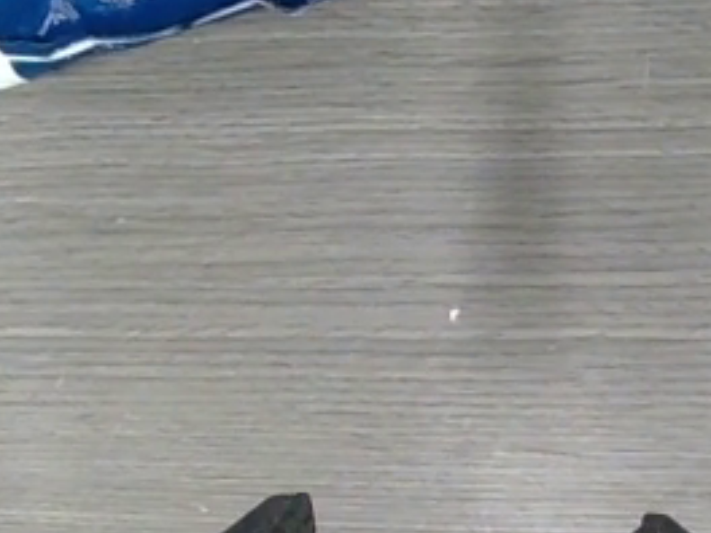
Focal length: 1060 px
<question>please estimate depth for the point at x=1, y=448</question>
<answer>Around 31.1cm</answer>
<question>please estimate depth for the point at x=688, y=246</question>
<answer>Around 25.6cm</answer>
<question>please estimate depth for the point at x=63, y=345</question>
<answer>Around 30.2cm</answer>
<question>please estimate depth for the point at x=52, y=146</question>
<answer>Around 29.6cm</answer>
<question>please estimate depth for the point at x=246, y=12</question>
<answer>Around 25.8cm</answer>
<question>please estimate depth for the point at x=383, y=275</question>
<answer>Around 27.7cm</answer>
